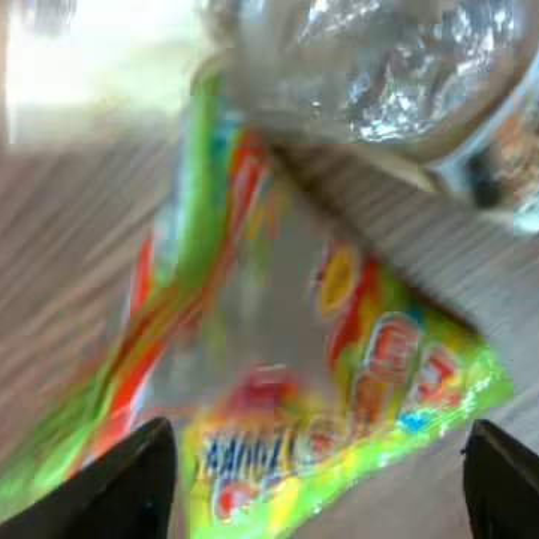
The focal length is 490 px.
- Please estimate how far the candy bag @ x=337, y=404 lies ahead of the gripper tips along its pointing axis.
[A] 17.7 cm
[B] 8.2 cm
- B
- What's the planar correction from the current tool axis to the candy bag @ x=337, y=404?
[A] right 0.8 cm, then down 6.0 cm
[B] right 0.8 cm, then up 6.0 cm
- A
